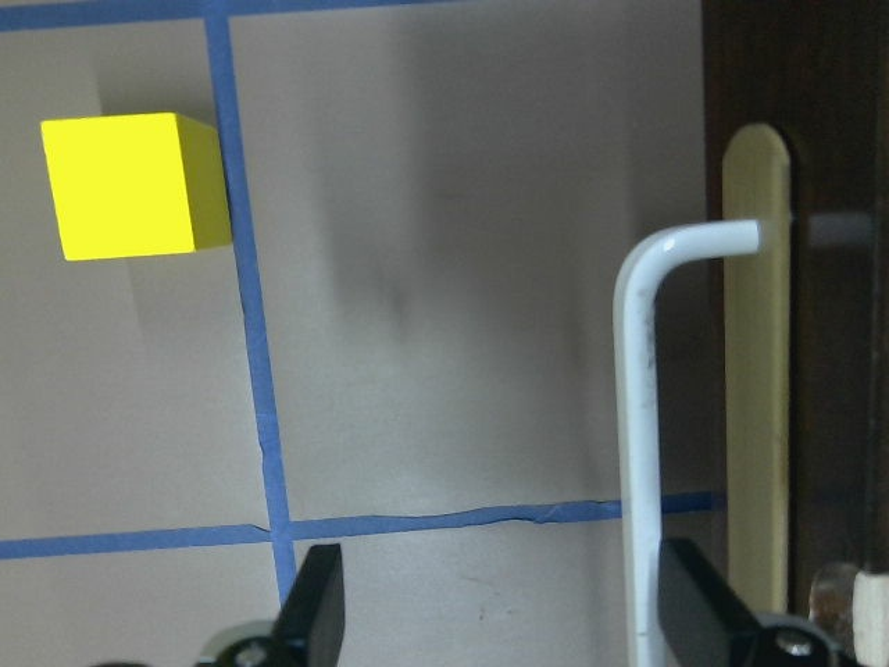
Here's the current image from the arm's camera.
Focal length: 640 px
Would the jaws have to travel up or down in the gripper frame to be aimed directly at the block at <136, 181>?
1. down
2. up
2.
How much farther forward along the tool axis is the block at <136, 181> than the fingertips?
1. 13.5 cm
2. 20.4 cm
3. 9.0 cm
3.
